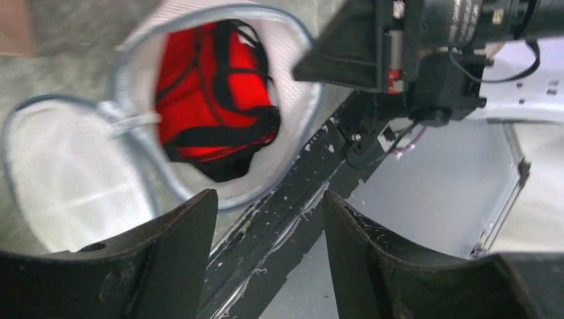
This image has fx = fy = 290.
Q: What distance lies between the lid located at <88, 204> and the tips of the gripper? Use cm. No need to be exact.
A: 16
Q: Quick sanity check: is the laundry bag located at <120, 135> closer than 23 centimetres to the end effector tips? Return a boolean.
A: True
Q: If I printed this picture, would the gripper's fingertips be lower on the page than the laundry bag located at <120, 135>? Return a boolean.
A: True
